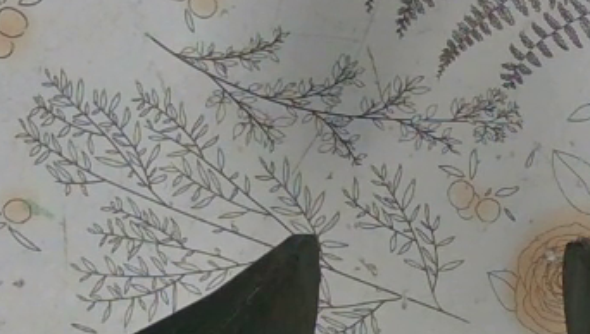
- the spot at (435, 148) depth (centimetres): 24
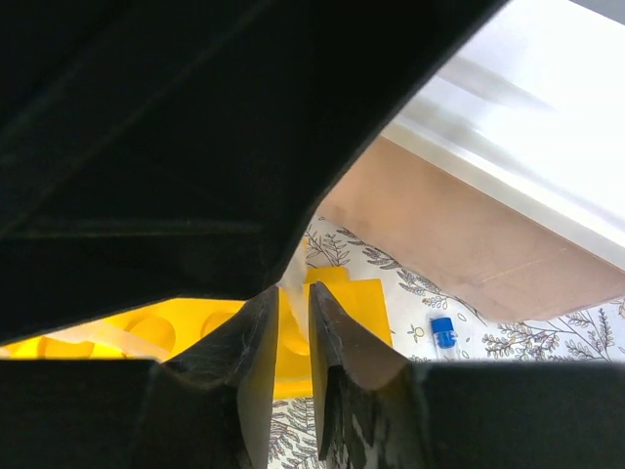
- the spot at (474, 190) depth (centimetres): 17
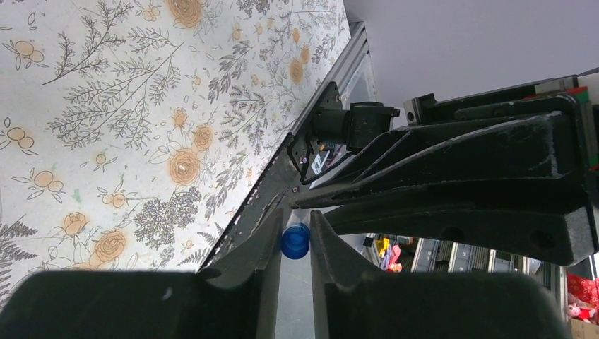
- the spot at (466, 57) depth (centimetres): 68
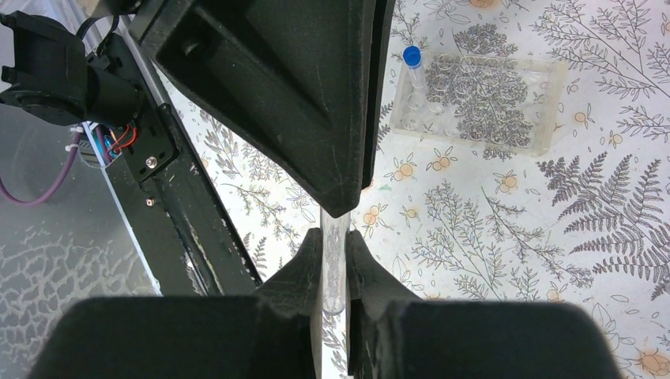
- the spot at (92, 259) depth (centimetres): 45
